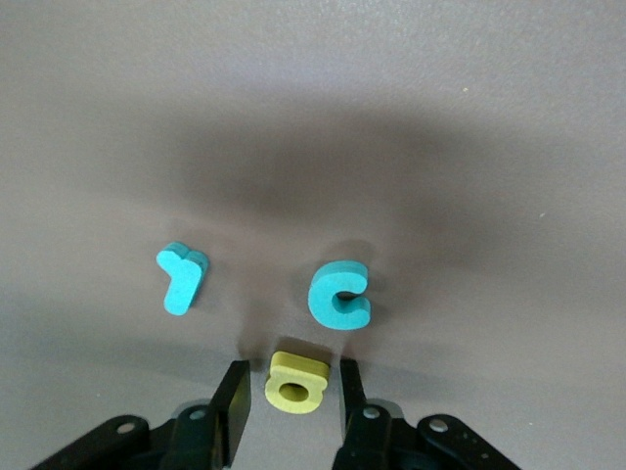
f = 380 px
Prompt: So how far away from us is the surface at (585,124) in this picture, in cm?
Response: 11 cm

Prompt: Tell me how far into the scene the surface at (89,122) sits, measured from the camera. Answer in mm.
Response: 119 mm

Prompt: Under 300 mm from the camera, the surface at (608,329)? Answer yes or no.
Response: Yes

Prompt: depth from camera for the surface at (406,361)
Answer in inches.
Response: 6 in

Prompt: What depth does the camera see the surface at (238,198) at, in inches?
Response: 5 in

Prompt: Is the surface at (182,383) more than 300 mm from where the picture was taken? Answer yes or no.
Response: No

